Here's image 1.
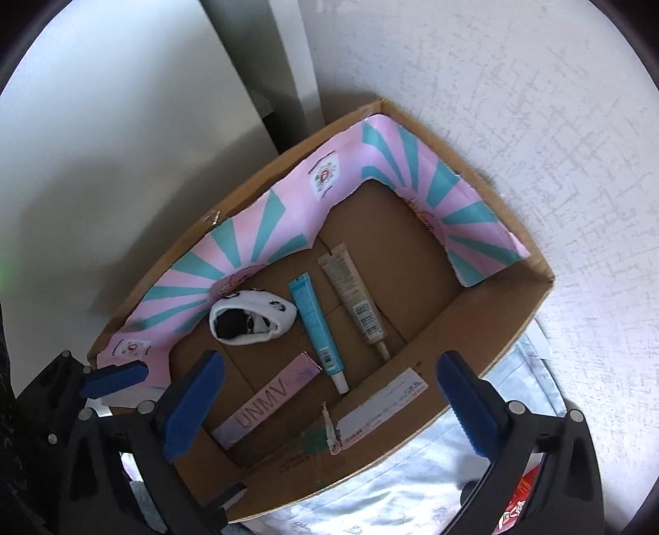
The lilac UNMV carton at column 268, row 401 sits 0.217 m from the camera.
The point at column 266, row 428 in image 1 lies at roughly 0.212 m from the camera.
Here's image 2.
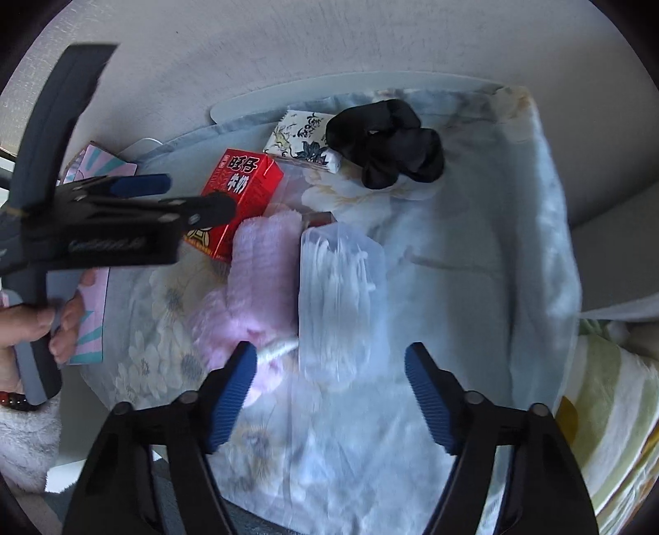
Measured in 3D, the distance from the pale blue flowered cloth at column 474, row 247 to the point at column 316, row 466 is 0.207 m.
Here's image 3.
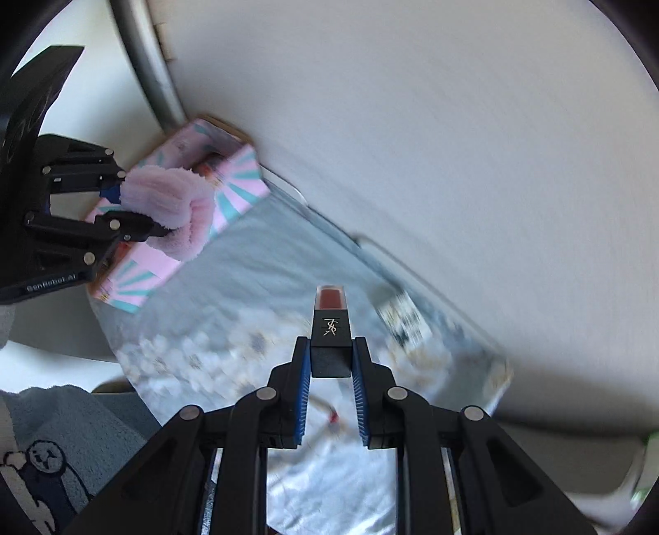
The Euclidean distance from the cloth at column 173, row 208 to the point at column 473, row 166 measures 0.226 m.
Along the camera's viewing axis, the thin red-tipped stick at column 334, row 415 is 0.290 m out.
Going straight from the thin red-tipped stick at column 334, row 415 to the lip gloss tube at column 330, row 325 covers 0.227 m.
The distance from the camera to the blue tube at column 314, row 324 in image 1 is 0.217 m.
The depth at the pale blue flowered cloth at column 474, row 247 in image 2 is 0.151 m.
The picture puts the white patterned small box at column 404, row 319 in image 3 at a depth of 0.333 m.
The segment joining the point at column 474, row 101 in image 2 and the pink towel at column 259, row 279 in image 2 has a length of 0.214 m.
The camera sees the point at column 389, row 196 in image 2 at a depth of 0.174 m.
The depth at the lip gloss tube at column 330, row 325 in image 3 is 0.128 m.
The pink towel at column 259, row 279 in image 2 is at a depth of 0.151 m.
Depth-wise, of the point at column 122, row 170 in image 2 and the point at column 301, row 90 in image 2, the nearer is the point at column 301, row 90 in image 2.
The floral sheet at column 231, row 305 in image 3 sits 0.346 m from the camera.
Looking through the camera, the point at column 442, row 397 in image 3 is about 0.299 m away.
